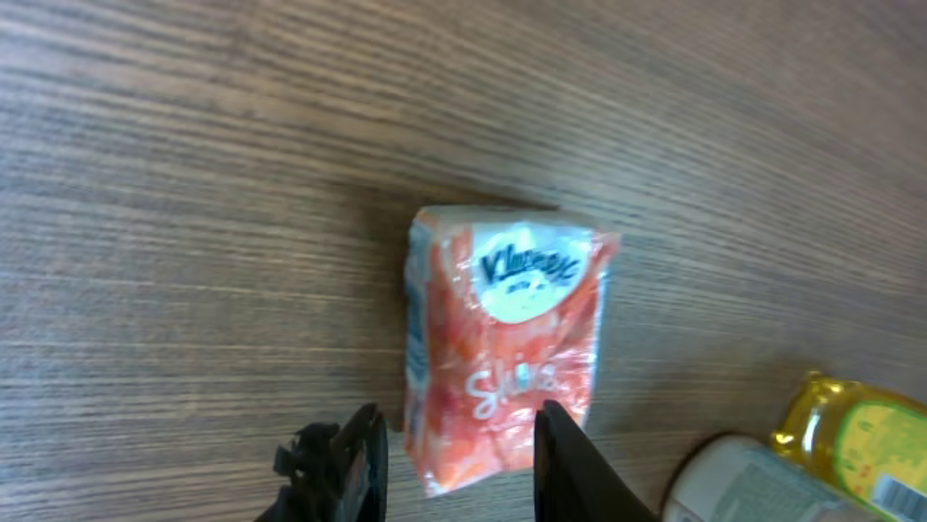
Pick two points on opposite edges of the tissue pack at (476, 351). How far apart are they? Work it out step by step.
True size ≈ 5.3 cm
Edge pixels: (407, 351), (597, 351)
Apparent size = 597 - 407 = 190 px
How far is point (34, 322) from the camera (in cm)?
9.8
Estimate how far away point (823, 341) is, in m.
0.243
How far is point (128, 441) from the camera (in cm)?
11.2
